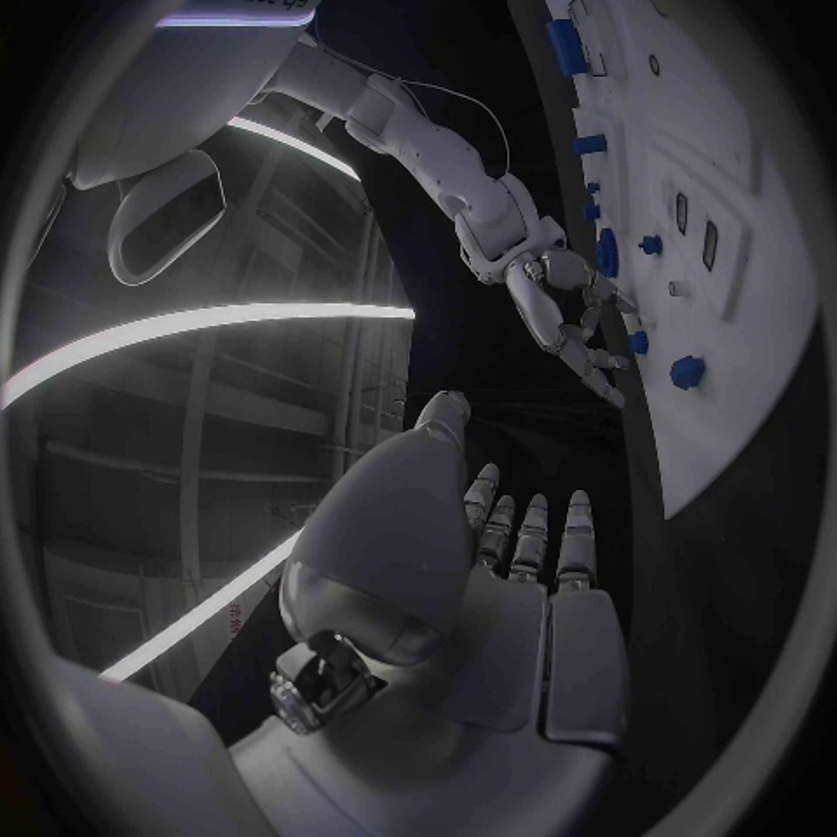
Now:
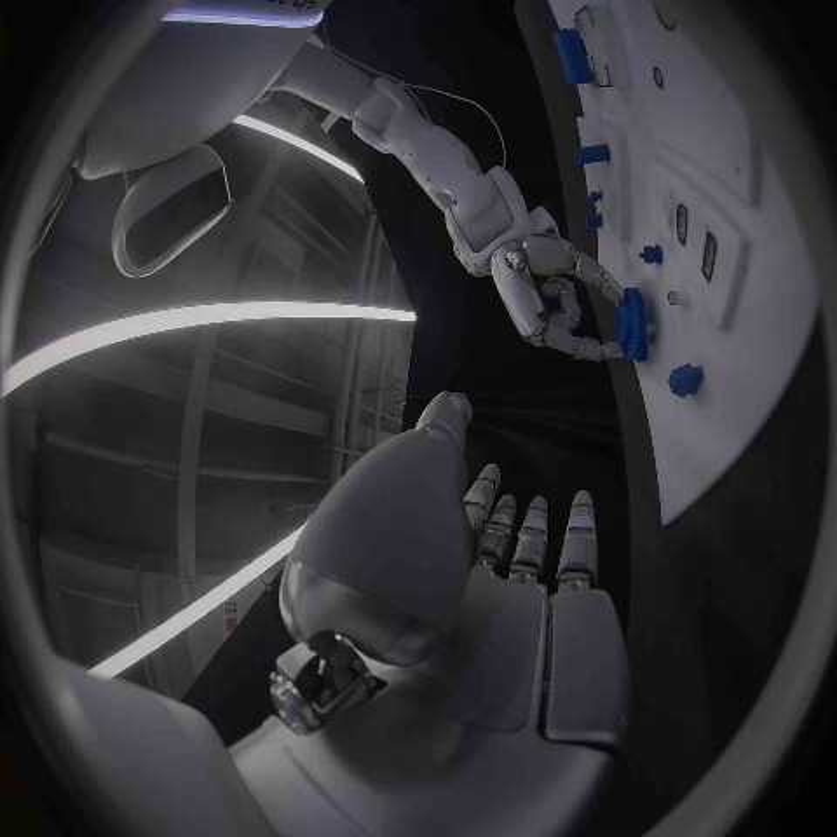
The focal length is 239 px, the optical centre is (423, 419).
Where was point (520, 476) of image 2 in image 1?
[520, 474]
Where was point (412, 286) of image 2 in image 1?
[411, 285]
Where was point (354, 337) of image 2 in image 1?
[354, 336]
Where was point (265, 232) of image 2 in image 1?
[263, 234]
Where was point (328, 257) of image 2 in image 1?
[326, 256]
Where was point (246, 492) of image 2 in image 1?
[248, 494]
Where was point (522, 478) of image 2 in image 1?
[522, 474]
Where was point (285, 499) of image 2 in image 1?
[287, 500]
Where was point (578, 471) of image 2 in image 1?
[579, 465]
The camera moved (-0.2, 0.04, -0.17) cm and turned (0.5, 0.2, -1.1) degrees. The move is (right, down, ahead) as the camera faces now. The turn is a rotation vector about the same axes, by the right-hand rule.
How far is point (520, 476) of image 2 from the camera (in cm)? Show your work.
Same point in image 1: (520, 474)
Lens distortion: too large to triangulate
Depth ≈ 82.6 cm
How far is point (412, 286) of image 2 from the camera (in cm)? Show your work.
Same point in image 1: (411, 285)
Lens distortion: too large to triangulate
Depth ≈ 147.9 cm
